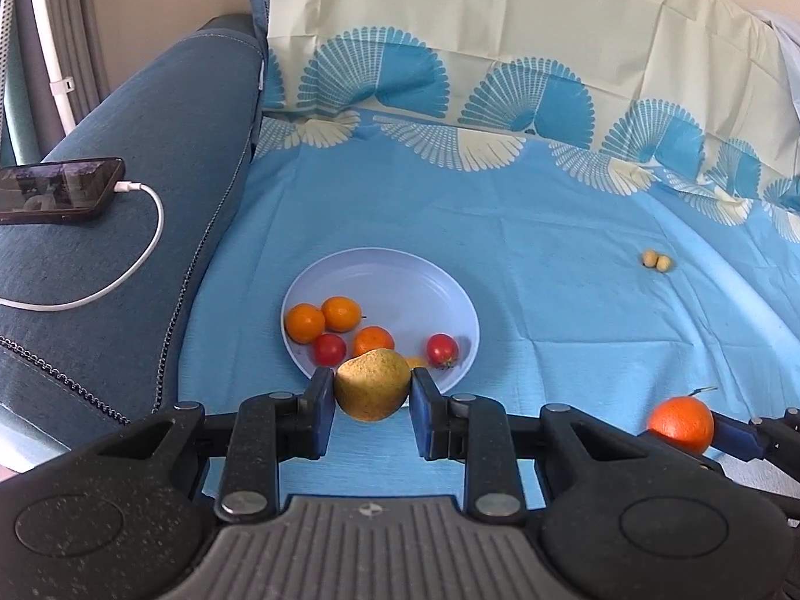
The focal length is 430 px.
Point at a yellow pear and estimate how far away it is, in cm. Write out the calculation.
Position in the image: (371, 384)
Endpoints: (360, 355), (387, 416)
Apparent span = sqrt((387 - 360)**2 + (416 - 355)**2) = 67 px
Actual span ~ 2.2 cm
Depth = focal length * actual span / apparent span = 430 * 2.2 / 67 = 14.1 cm
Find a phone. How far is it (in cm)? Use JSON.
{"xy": [68, 190], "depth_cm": 28.9}
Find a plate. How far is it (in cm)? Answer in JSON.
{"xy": [403, 292], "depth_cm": 47.0}
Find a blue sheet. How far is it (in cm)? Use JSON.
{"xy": [581, 326], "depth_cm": 46.9}
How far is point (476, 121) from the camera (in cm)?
72.4
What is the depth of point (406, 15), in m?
0.616
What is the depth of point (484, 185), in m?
0.640
